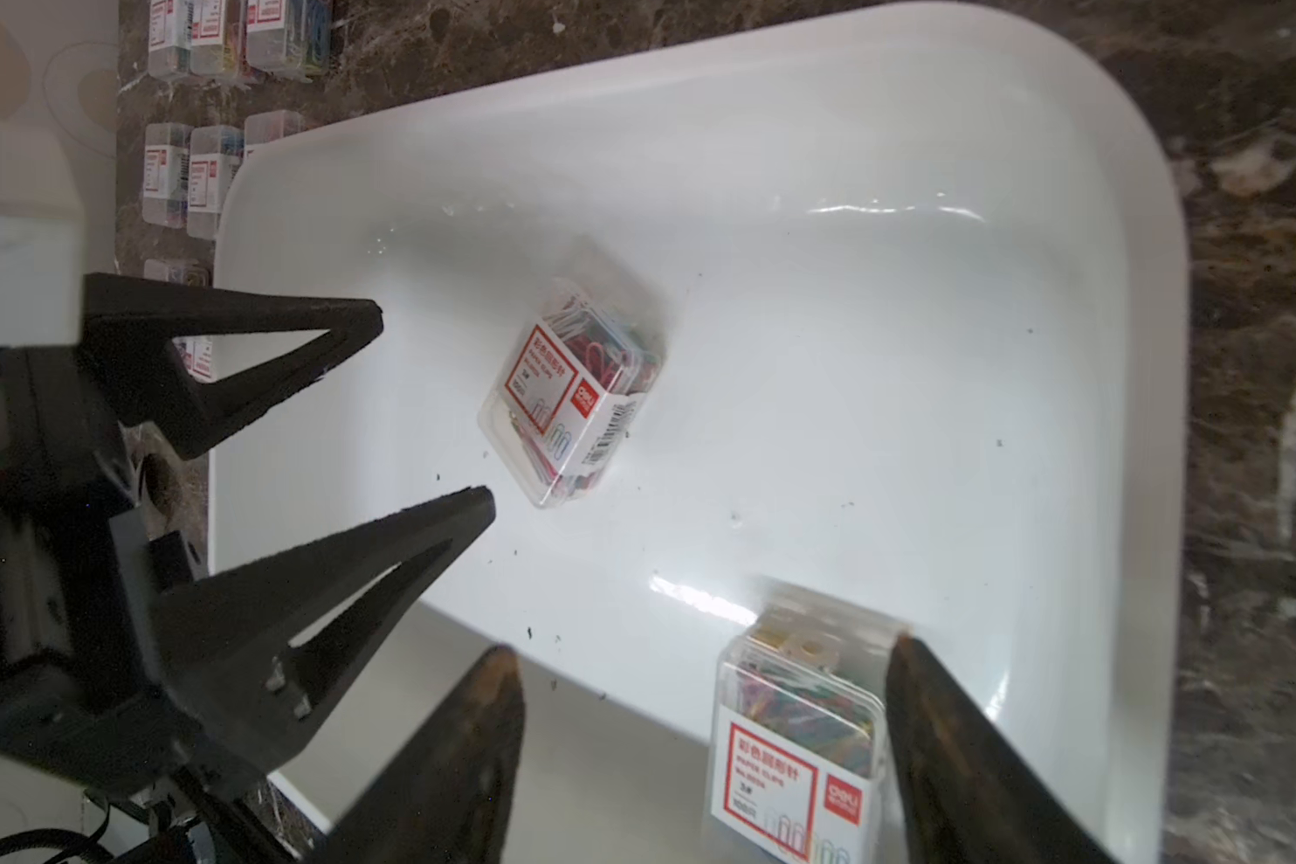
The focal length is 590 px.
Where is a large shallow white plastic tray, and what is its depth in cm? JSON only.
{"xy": [882, 193], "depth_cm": 17.9}
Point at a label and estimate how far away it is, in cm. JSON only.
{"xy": [783, 798], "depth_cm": 17.1}
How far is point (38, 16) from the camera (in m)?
0.538
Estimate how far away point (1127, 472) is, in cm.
9.6
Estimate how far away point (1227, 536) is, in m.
0.144
